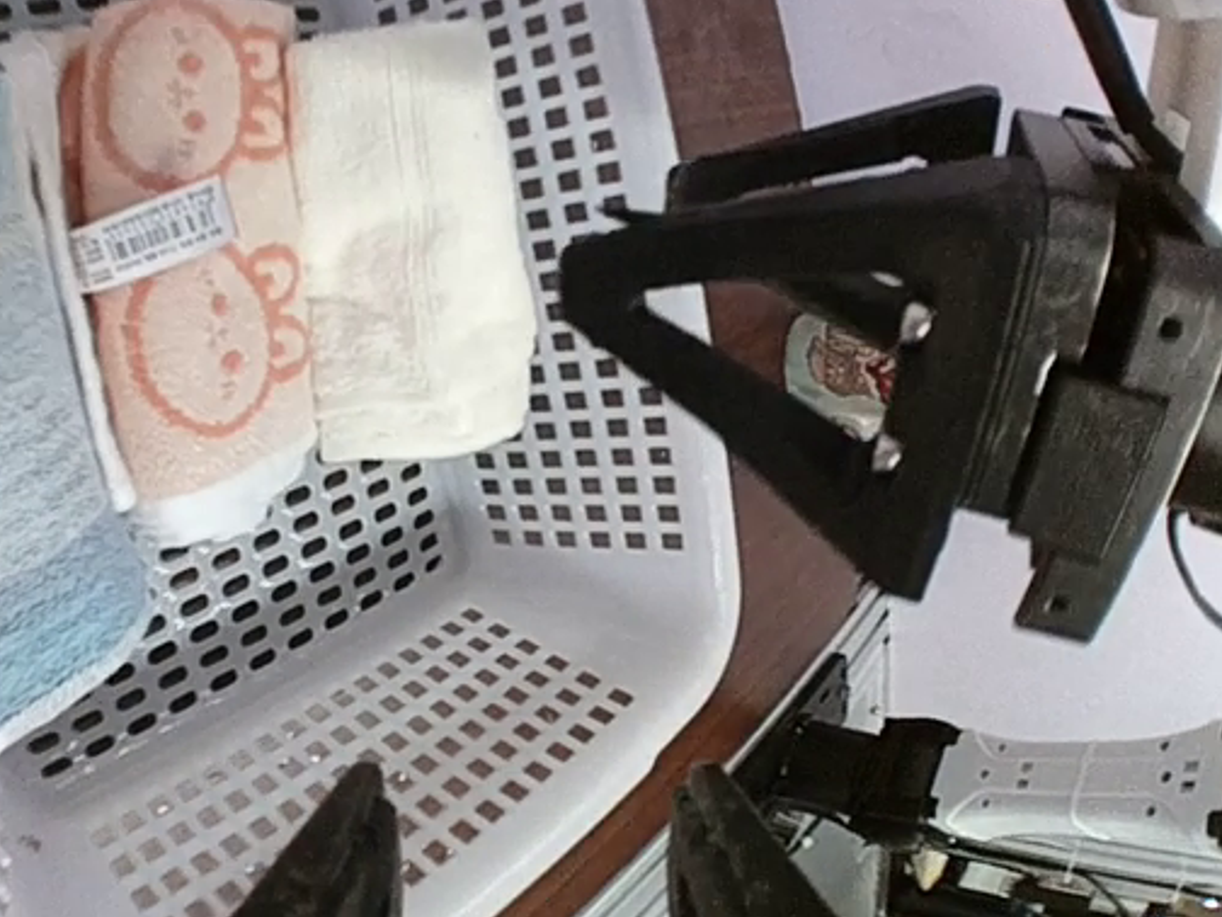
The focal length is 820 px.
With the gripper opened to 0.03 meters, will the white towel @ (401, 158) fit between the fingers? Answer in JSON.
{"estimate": false}

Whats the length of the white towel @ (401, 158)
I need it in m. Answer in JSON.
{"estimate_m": 0.130}

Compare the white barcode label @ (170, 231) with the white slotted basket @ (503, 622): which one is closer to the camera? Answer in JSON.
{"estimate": "white barcode label"}

